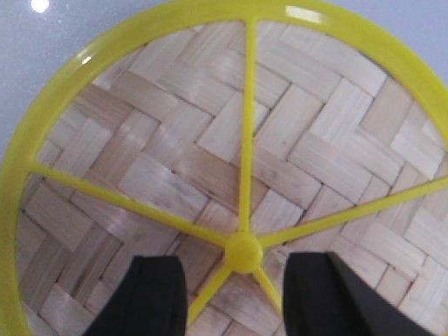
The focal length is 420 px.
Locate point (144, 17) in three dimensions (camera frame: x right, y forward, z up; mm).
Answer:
(-35, 189, 66)

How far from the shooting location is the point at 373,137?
0.18 m

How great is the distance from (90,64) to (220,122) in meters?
0.07

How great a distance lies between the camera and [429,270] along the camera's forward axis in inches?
6.90

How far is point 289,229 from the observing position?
164mm

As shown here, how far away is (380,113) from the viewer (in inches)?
7.03

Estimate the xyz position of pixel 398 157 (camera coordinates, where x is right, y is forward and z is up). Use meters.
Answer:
(0.072, 0.177, 0.004)

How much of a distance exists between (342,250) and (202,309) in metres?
0.06

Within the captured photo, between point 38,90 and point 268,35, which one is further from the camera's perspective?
point 38,90

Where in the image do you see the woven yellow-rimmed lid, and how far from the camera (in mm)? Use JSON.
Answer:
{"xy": [238, 165], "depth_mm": 167}

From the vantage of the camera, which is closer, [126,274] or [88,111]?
[126,274]

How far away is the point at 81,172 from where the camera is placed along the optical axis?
0.18m

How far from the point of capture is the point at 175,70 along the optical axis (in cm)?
18.0

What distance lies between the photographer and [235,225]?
0.531 feet

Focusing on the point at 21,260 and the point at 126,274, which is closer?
the point at 126,274

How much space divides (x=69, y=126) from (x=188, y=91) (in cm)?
5.3

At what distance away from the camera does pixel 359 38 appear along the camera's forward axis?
0.608 ft

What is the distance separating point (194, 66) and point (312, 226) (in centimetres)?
8.2
